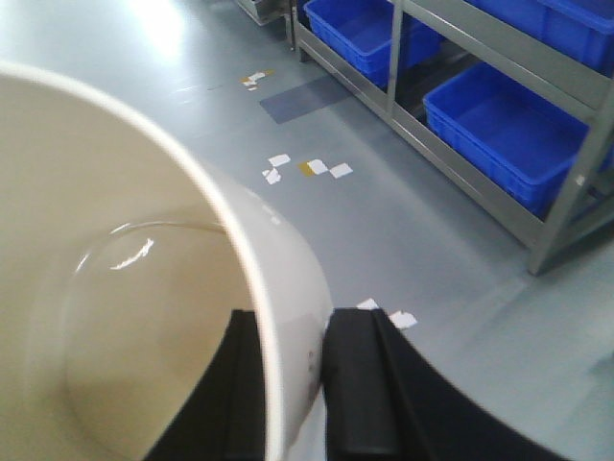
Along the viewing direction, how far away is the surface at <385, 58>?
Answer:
The surface at <385, 58> sits about 147.8 cm away.
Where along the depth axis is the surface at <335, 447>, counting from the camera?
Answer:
Roughly 8.0 cm from the viewpoint.
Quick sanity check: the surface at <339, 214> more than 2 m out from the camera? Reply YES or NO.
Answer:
NO
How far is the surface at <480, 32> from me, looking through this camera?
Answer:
About 102.1 cm from the camera.
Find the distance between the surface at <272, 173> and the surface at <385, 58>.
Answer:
That's roughly 49.9 cm.
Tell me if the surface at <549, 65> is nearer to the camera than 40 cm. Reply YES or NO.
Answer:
NO
